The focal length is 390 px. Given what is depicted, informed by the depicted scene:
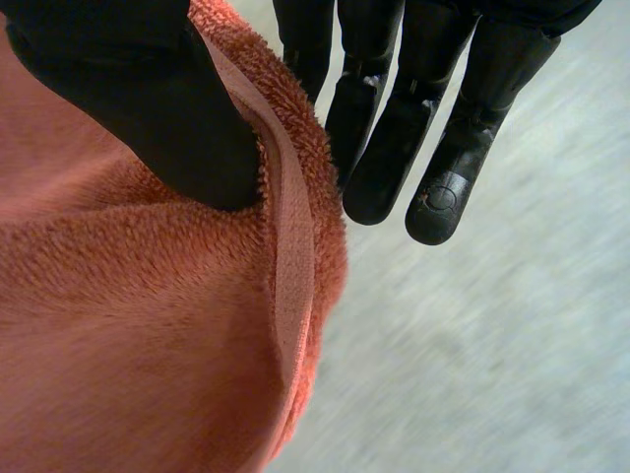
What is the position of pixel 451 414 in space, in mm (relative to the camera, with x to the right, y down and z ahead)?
(196, 254, 541)

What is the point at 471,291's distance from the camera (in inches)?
22.95

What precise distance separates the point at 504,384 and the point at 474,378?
0.041 meters

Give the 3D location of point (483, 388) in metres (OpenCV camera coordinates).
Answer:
(0.244, 0.220, 0.546)

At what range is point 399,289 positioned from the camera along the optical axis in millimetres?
592

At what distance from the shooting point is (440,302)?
1.910 feet

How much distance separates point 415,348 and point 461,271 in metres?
0.136

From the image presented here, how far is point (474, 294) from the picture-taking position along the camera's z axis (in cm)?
58.1

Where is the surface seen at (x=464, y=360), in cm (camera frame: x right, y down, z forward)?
(22.1, 18.3, 55.8)

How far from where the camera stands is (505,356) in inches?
21.83

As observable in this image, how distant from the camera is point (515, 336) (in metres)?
0.559

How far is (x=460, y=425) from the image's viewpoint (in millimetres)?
536

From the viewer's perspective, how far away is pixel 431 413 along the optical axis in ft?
1.782

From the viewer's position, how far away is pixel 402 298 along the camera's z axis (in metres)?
0.588
